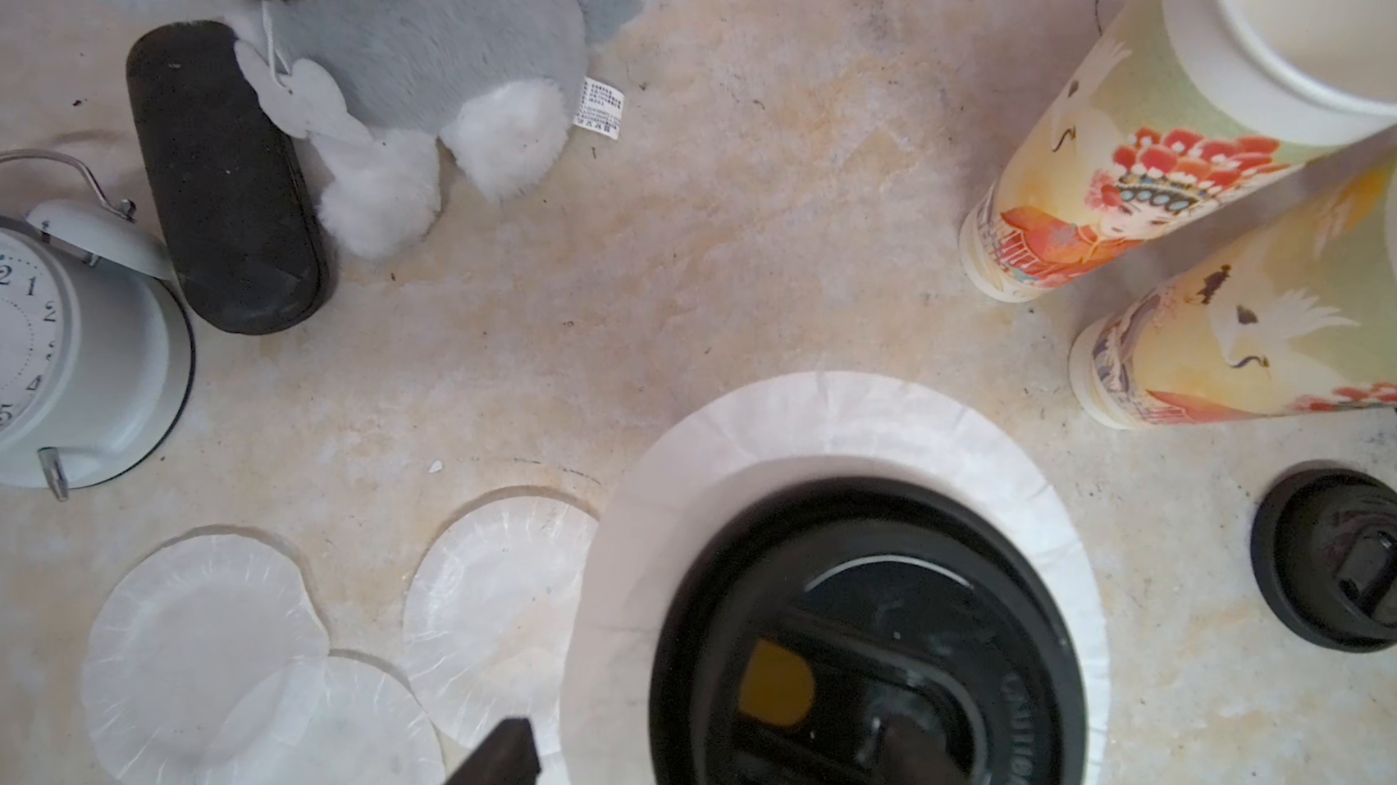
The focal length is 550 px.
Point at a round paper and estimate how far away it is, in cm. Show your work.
Pixel: (204, 626)
Endpoints: (89, 643), (317, 696)
Apparent span = sqrt((317 - 89)^2 + (696 - 643)^2) = 234 px
Physical span ≈ 11.7 cm
Distance from the camera = focal length * physical span / apparent span = 550 * 11.7 / 234 = 27.5 cm
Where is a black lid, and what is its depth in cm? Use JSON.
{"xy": [1347, 550], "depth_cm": 28.1}
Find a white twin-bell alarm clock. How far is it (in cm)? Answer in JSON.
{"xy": [46, 321], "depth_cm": 24.5}
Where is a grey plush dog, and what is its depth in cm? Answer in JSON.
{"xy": [445, 34], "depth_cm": 22.5}
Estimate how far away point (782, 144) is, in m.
0.321
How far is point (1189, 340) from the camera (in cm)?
22.9
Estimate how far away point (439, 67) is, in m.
0.232
